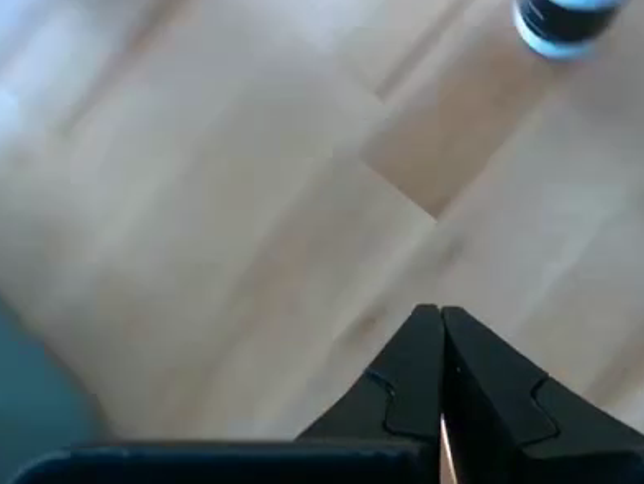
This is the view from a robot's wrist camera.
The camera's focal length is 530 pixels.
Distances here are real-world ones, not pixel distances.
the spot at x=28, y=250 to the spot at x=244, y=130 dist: 9.7 centimetres
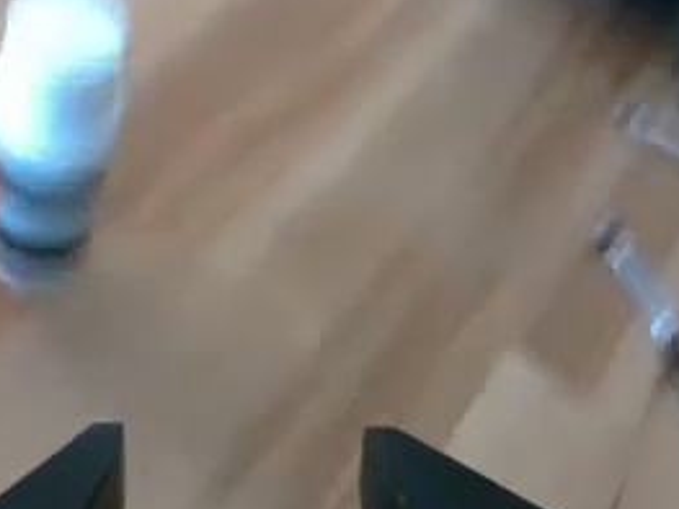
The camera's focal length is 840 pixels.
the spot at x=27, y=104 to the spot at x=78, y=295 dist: 8.6 centimetres
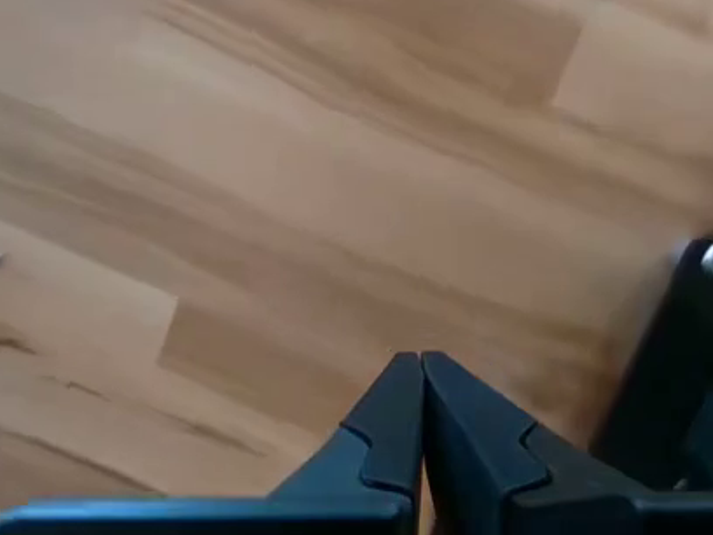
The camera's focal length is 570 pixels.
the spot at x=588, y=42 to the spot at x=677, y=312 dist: 10.8 centimetres
